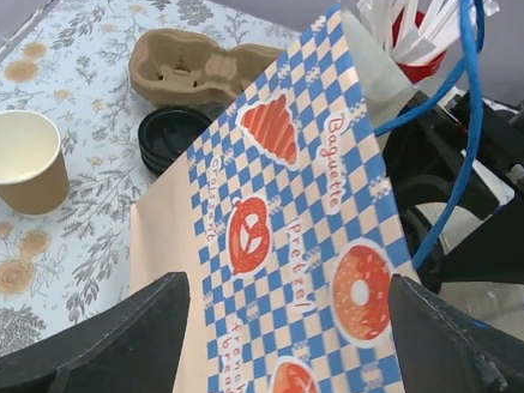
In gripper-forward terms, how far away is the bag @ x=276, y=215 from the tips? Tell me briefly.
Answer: About 3.6 inches, forward only.
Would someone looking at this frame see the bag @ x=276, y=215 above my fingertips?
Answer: Yes.
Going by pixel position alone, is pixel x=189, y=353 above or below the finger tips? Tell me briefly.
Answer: In the photo, pixel x=189, y=353 is below the finger tips.
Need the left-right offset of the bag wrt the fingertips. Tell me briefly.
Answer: Roughly 0.3 inches left.
